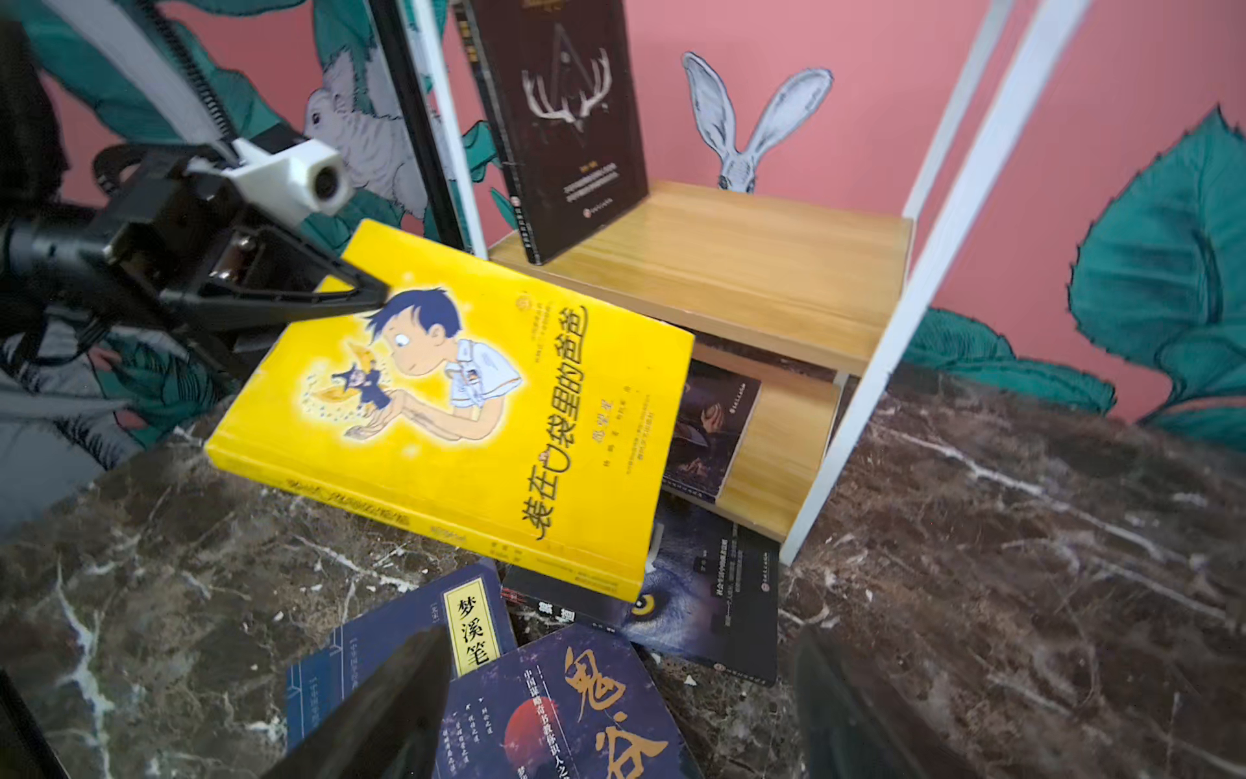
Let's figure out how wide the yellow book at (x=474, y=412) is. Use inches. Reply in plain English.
For the yellow book at (x=474, y=412), the width is 5.7 inches.
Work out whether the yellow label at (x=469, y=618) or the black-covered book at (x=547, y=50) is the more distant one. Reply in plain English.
Comparing the black-covered book at (x=547, y=50) and the yellow label at (x=469, y=618), the more distant object is the yellow label.
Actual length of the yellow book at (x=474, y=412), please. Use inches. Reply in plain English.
Measured end to end, the yellow book at (x=474, y=412) is approximately 8.3 inches.
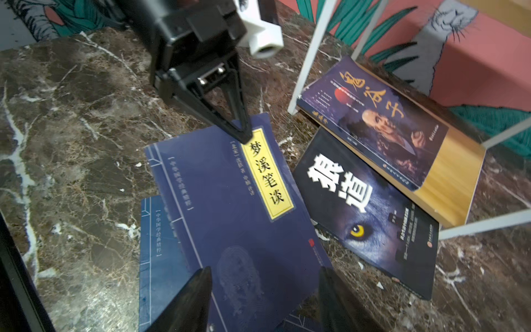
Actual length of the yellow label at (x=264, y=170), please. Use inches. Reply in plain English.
Measured end to end, the yellow label at (x=264, y=170) is approximately 3.3 inches.
